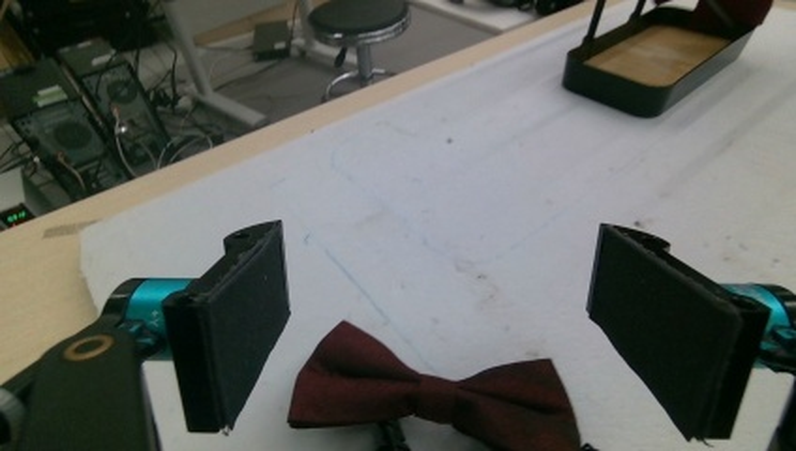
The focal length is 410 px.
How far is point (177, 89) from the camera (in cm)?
175.7
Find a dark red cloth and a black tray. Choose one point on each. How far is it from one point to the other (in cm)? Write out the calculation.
Dark red cloth: pixel (507, 406), depth: about 17.5 cm
Black tray: pixel (642, 98), depth: about 34.4 cm
Gap in the image plane: about 24.6 cm
Depth gap = 34.4 - 17.5 = 16.9 cm
Distance = sqrt(gap in the image plane^2 + depth gap^2) = sqrt(24.6^2 + 16.9^2) = 29.8 cm
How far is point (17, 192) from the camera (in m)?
1.148
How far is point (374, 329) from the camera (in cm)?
22.2
